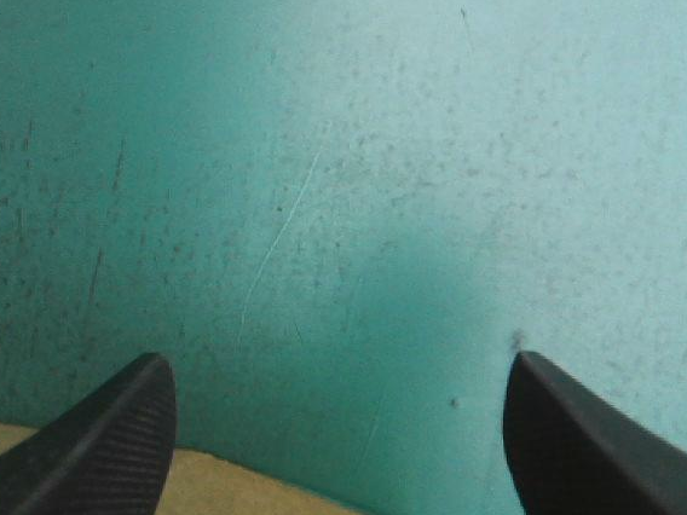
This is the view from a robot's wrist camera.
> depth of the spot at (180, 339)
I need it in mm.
275 millimetres
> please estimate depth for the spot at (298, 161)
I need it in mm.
266 millimetres
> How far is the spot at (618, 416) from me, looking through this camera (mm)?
95 millimetres
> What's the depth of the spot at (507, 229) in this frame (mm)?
258 millimetres
